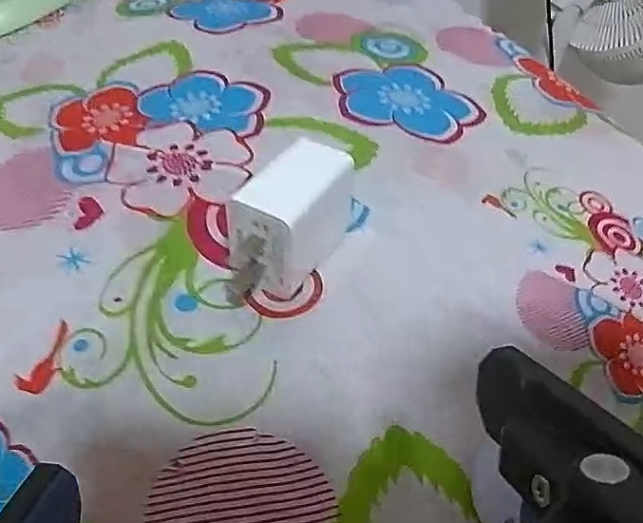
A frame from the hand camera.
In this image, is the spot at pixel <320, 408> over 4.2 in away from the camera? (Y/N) Y
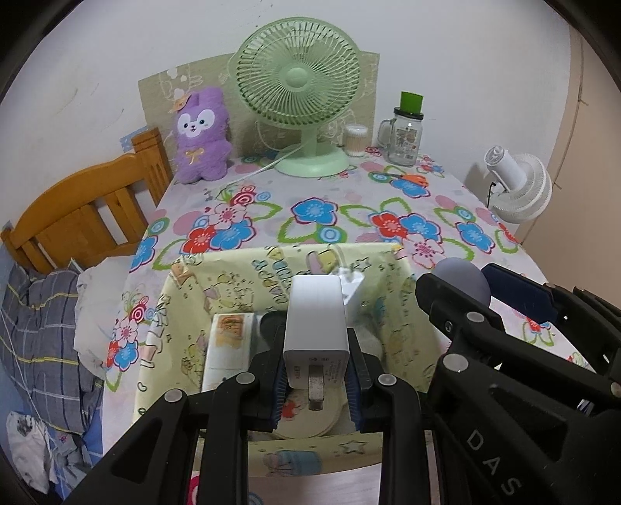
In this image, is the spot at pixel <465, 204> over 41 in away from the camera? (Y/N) N
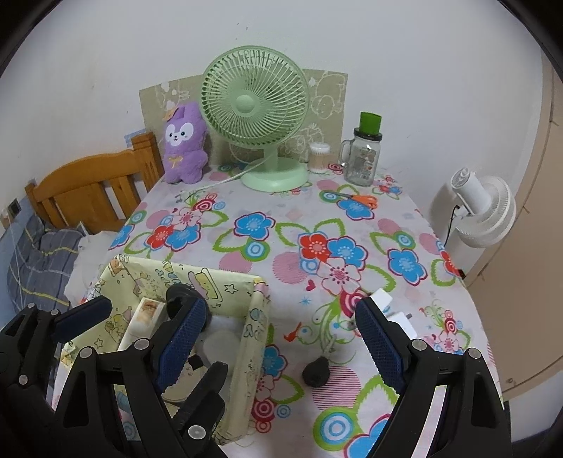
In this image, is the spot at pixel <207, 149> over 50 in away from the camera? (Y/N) N
